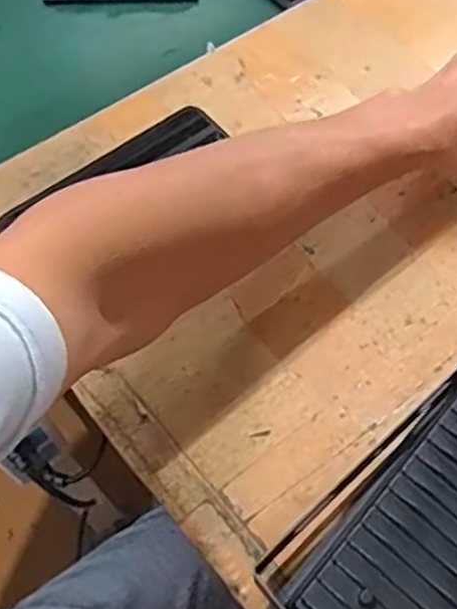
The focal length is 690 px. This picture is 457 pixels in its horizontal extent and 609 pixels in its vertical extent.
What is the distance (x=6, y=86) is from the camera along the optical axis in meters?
0.565

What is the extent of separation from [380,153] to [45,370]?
0.216 m

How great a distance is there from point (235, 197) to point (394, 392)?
0.152m

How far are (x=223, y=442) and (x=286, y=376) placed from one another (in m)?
0.053

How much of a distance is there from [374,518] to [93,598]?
0.302m

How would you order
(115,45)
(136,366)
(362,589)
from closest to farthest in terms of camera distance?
(362,589) → (136,366) → (115,45)

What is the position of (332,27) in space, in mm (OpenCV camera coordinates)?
(85, -222, 543)

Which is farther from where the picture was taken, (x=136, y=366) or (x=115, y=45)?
(x=115, y=45)

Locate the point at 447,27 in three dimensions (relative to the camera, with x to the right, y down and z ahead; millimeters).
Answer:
(180, -226, 542)

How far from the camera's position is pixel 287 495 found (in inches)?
14.46

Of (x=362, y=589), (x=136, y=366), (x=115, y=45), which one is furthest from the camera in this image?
(x=115, y=45)

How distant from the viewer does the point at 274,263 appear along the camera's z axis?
17.34 inches

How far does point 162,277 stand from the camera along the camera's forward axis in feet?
1.058

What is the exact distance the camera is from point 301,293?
1.418 feet

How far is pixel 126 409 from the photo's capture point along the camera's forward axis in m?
0.399

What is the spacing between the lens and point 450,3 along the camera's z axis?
1.821ft

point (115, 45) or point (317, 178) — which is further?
point (115, 45)

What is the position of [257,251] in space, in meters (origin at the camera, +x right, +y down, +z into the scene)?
(0.016, -0.027, 0.351)

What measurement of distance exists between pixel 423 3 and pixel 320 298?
296 millimetres

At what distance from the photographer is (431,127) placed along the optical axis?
397 mm

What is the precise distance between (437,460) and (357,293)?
0.395ft

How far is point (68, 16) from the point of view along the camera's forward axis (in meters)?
0.612
